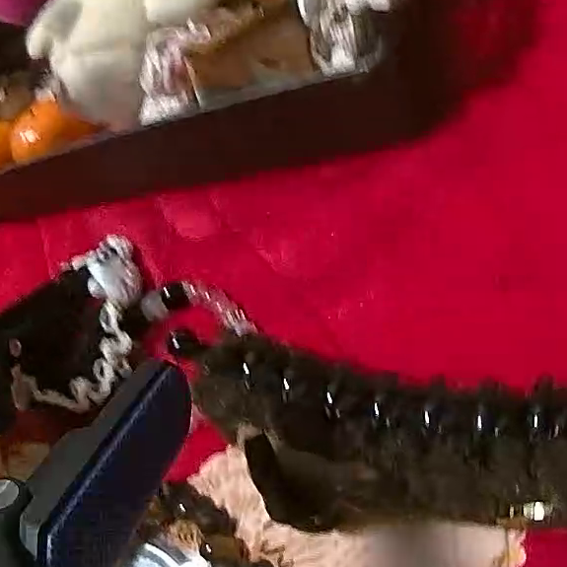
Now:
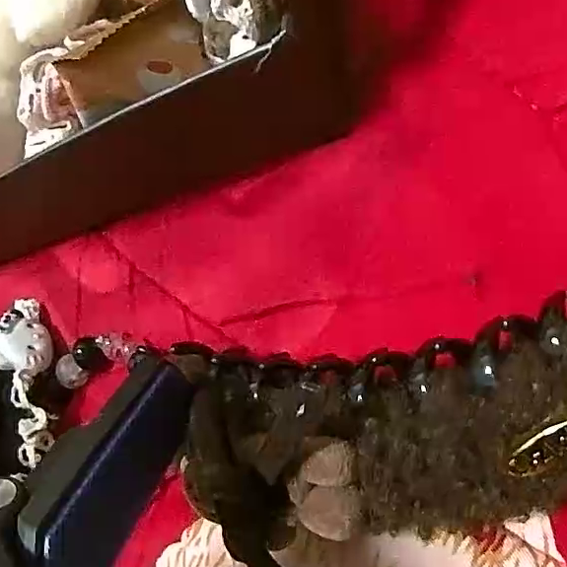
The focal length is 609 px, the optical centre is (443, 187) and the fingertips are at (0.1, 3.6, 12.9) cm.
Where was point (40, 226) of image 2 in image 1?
[145, 177]
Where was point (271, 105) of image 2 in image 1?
[361, 109]
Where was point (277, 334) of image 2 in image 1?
[339, 300]
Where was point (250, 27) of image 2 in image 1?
[351, 45]
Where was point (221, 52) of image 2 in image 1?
[324, 56]
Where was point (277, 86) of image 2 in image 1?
[368, 96]
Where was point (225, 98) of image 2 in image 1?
[323, 101]
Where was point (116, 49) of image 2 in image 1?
[235, 42]
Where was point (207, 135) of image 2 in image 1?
[304, 126]
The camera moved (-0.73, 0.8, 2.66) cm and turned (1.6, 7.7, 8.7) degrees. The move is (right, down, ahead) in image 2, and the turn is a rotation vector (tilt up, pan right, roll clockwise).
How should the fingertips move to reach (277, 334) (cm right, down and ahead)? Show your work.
Match in image 1: (339, 300)
Lens distortion: small
With the camera's turn undone = (339, 300) rotated by (-1.6, -7.7, -8.7) degrees = (272, 343)
Parallax in y = 343 - 334 = 9 px, too small to triangulate
Depth by eye ≈ 13.2 cm
Right of the camera ≈ -3.8 cm
Down from the camera ≈ 3.4 cm
Offset = (right, down, depth) - fingertips = (-3.8, 3.4, 13.2) - (0.1, 3.6, 12.9) = (-3.9, -0.2, 0.3) cm
Is that point where the fingertips would close? maybe
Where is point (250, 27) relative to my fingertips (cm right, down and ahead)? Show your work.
Match in image 1: (351, 45)
Lens distortion: too large to triangulate
Depth by eye ≈ 12.4 cm
Right of the camera ≈ -4.2 cm
Down from the camera ≈ -3.5 cm
Offset = (right, down, depth) - fingertips = (-4.2, -3.5, 12.4) - (0.1, 3.6, 12.9) = (-4.3, -7.1, -0.5) cm
Is that point where the fingertips would close? no
